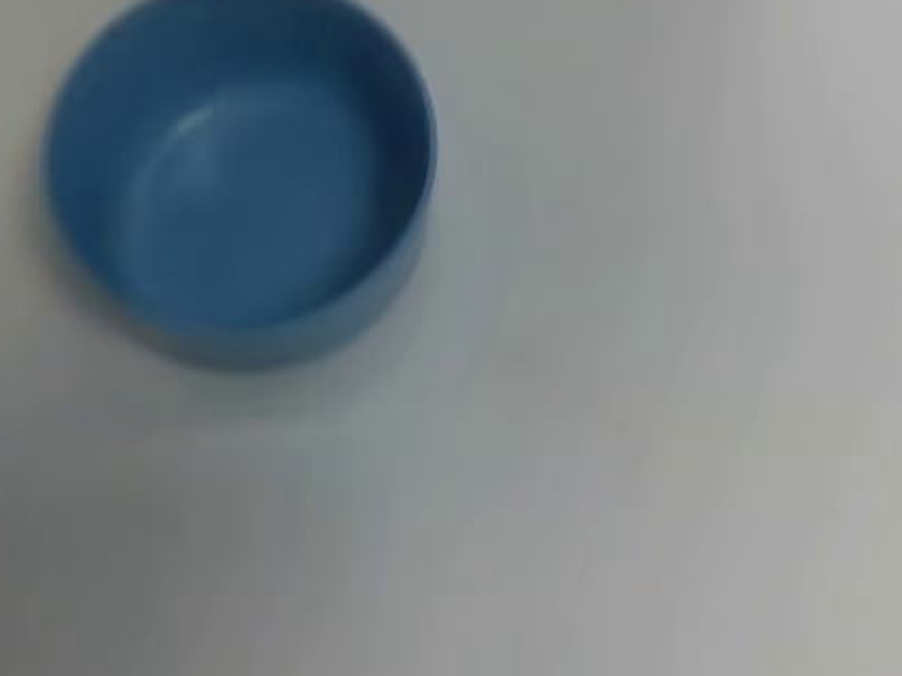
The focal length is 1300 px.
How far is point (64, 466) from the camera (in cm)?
40.5
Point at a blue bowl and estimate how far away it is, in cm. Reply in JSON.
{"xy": [242, 142], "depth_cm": 43.7}
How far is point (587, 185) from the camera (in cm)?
43.7
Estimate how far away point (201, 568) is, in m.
0.39
